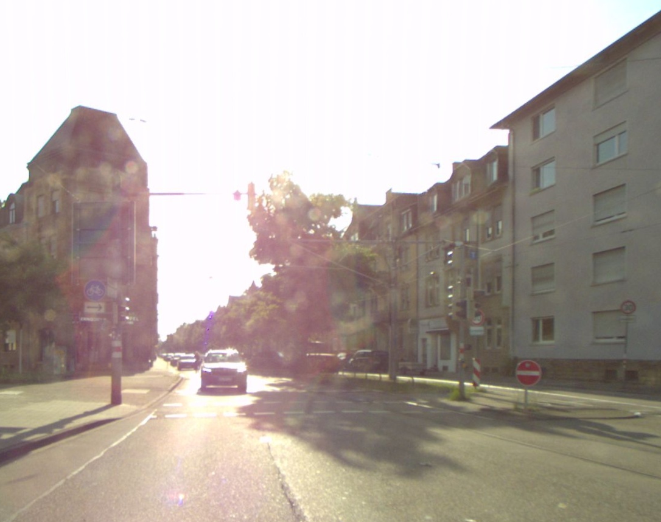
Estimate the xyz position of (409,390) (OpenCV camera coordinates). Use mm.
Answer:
(2643, 4714, 20560)

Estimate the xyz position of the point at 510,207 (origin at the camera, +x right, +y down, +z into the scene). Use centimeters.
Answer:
(1030, -287, 3804)

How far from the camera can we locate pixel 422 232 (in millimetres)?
48925

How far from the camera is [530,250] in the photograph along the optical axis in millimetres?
35945

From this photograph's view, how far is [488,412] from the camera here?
14.0 meters

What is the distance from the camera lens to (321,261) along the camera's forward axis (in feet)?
106

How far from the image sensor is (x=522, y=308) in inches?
1419

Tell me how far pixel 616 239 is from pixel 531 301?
637cm

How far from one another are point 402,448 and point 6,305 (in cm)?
2359

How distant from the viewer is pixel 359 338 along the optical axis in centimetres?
6047

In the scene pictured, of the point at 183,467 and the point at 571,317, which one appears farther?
the point at 571,317

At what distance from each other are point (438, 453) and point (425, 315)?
3898 centimetres

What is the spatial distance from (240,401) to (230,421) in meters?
4.55

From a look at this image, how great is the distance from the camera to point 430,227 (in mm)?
47664

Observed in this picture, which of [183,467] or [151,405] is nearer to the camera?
[183,467]

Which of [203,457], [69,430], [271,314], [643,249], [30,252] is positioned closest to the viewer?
[203,457]

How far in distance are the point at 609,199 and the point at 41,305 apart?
27.7 meters

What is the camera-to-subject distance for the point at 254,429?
1062 cm

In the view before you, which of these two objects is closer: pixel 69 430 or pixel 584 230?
pixel 69 430

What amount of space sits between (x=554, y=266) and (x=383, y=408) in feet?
71.5

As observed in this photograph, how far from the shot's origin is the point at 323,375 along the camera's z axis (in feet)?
103

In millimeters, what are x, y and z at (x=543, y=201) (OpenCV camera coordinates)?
(11174, -2941, 35304)

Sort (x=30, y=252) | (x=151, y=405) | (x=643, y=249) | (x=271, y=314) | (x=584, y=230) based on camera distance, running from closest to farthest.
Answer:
1. (x=151, y=405)
2. (x=30, y=252)
3. (x=643, y=249)
4. (x=584, y=230)
5. (x=271, y=314)
